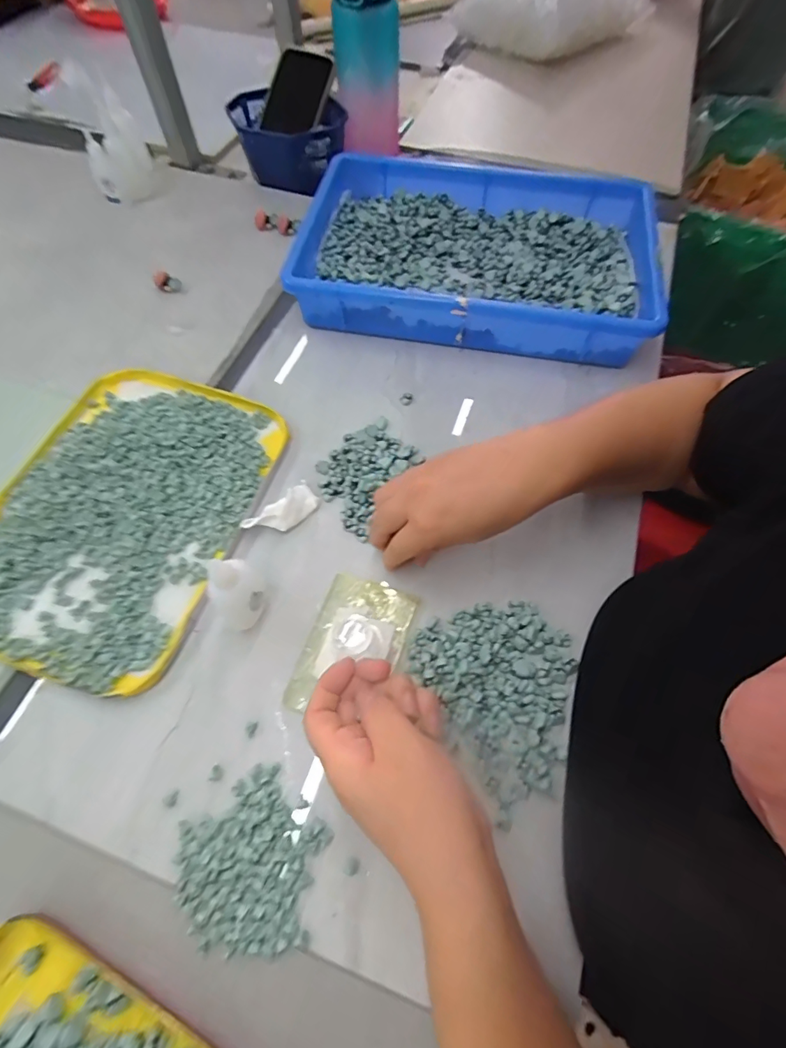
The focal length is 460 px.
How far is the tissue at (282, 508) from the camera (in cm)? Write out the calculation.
Opposite edges: (242, 528), (306, 484)
Actual size ≈ 6.5 cm
Size in the image = √((306 − 242)² + (528 − 484)²) = 78 px
Distance from the camera = focal length × actual size ÷ size in the image = 460 × 6.5 ÷ 78 = 38.3 cm
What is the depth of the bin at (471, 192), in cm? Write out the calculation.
Opposite edges: (283, 264), (668, 304)
Actual size ≈ 42.6 cm
Size in the image = √((668 − 283)² + (304 − 264)²) = 387 px
Distance from the camera = focal length × actual size ÷ size in the image = 460 × 42.6 ÷ 387 = 50.6 cm
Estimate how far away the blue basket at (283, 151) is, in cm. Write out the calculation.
Opposite edges: (226, 114), (346, 114)
Actual size ≈ 15.9 cm
Size in the image = 346 − 226 = 120 px
Distance from the camera = focal length × actual size ÷ size in the image = 460 × 15.9 ÷ 120 = 61.0 cm
